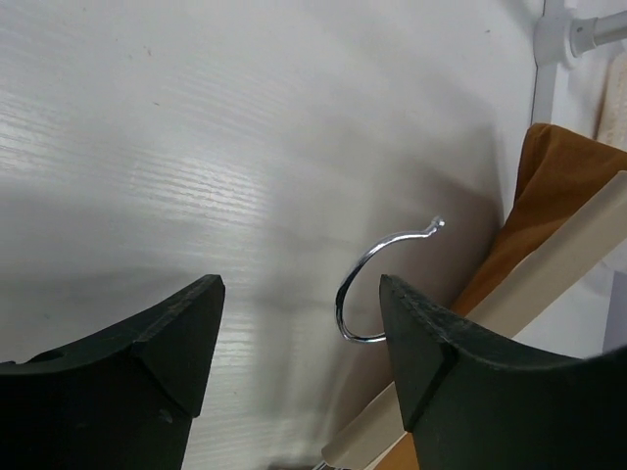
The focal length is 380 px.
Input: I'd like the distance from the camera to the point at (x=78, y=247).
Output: 0.145 metres
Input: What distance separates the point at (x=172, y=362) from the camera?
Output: 0.098 metres
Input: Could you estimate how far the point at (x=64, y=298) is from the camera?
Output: 0.143 metres
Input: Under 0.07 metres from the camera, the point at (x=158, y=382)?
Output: no
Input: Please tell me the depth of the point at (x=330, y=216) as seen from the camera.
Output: 0.225 metres
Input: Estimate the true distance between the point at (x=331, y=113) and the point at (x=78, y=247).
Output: 0.144 metres
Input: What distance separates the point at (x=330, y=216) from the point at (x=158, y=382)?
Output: 0.151 metres
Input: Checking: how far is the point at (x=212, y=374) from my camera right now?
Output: 0.186 metres
